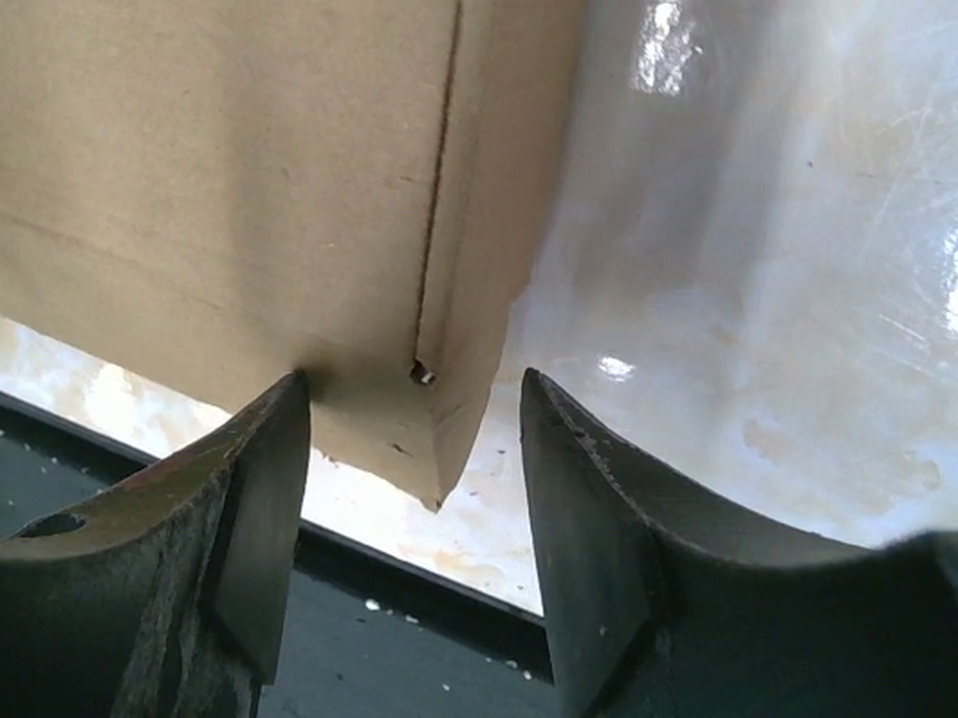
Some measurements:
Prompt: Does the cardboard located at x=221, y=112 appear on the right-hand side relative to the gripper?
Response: no

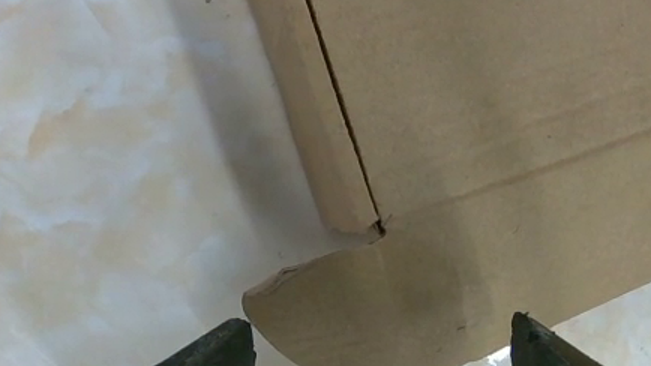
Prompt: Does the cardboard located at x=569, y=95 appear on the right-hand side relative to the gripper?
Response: yes

